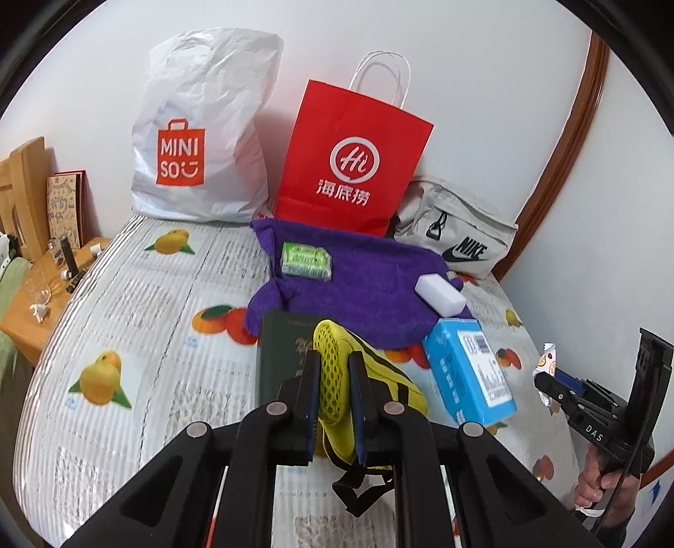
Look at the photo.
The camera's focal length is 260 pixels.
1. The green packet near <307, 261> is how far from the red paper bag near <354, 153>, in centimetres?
roughly 20.5 centimetres
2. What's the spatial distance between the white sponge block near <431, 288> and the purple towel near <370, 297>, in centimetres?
roughly 10.7 centimetres
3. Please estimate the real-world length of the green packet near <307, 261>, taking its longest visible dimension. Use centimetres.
roughly 7.4 centimetres
